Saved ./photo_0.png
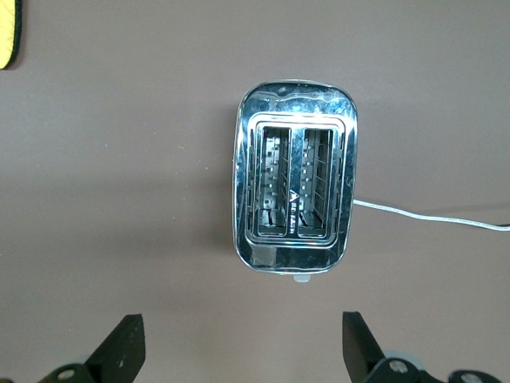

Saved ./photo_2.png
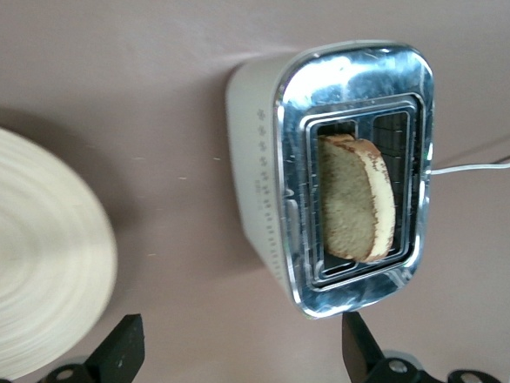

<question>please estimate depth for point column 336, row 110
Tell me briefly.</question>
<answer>The depth of point column 336, row 110 is 0.257m.</answer>
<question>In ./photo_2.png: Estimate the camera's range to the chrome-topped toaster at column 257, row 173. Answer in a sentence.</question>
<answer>The chrome-topped toaster at column 257, row 173 is at a depth of 0.315m.</answer>
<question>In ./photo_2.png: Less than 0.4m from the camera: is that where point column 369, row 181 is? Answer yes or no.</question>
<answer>yes</answer>
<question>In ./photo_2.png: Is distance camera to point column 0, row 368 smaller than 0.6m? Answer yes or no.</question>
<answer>yes</answer>
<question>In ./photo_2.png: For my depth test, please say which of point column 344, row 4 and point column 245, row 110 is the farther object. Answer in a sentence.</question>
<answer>Comparing point column 344, row 4 with point column 245, row 110, the object at greater depth is point column 344, row 4.</answer>
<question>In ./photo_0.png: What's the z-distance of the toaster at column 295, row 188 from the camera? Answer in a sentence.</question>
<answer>The distance from the camera to the toaster at column 295, row 188 is 0.425m.</answer>
